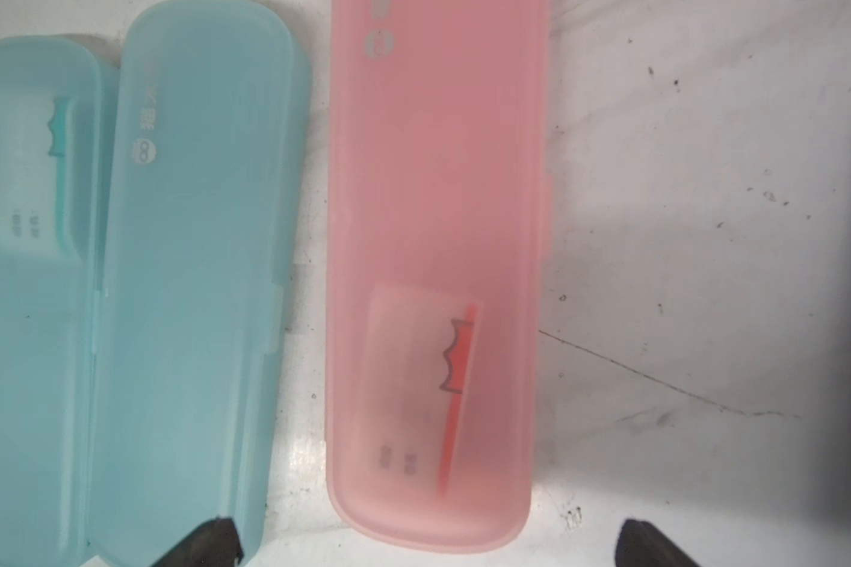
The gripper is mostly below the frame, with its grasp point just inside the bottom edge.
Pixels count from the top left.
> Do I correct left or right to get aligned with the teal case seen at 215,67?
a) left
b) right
a)
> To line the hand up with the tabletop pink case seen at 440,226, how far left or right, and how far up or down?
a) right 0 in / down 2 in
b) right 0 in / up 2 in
b)
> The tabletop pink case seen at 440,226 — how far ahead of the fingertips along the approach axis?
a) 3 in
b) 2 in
a)
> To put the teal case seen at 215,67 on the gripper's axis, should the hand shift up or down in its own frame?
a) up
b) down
a)
